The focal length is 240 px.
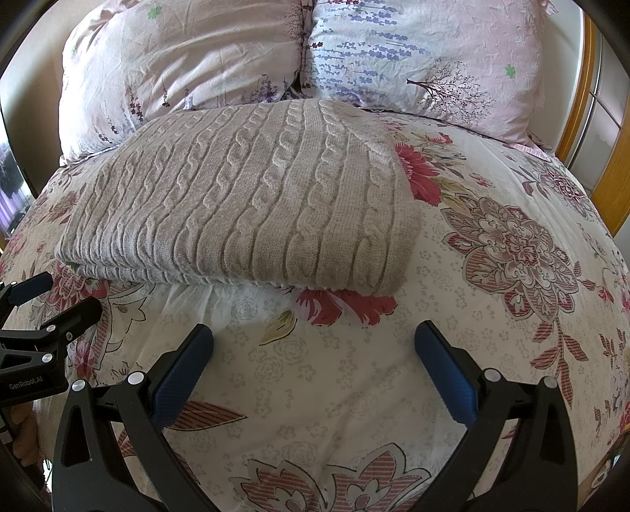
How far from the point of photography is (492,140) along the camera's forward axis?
280mm

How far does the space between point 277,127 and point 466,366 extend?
0.171m

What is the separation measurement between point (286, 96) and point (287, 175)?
0.245m

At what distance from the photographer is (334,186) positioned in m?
0.111

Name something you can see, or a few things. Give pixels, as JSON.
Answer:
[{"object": "pillows", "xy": [189, 59]}]

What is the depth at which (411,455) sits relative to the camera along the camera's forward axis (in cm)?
7.2

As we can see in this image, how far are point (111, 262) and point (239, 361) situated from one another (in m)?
0.095

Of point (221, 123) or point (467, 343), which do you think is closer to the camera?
point (467, 343)

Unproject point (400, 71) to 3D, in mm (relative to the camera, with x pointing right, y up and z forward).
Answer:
(115, 247, 239)

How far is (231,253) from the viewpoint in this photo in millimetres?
96

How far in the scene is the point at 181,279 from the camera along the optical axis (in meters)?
0.122

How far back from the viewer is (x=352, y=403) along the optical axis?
89mm

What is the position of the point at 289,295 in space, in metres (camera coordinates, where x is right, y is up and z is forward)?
(-0.012, -0.019, 0.122)

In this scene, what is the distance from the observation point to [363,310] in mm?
116

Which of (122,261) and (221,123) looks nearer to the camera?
(122,261)

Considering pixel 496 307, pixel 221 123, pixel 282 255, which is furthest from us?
pixel 221 123

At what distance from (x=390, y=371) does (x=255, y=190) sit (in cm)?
10.7

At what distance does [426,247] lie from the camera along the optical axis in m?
0.141
